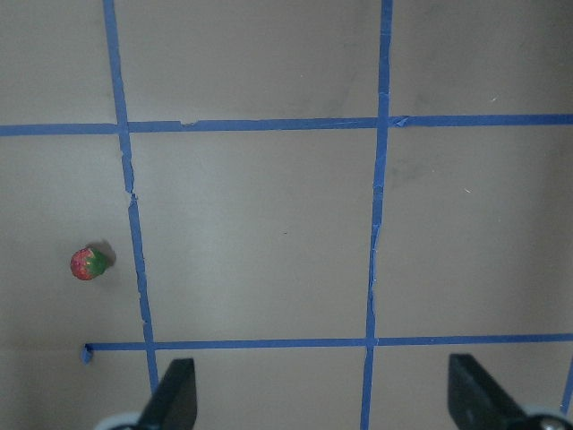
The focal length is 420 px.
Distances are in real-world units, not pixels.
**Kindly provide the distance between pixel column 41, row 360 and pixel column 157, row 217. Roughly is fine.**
Approx. 22 centimetres.

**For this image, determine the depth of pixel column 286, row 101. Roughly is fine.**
Approx. 38 centimetres.

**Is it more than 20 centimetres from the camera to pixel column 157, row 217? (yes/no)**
Yes.

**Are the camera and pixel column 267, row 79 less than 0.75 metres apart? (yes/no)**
Yes.

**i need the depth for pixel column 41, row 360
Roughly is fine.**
Approx. 46 centimetres.

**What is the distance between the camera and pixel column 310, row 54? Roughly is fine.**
Approx. 37 centimetres.

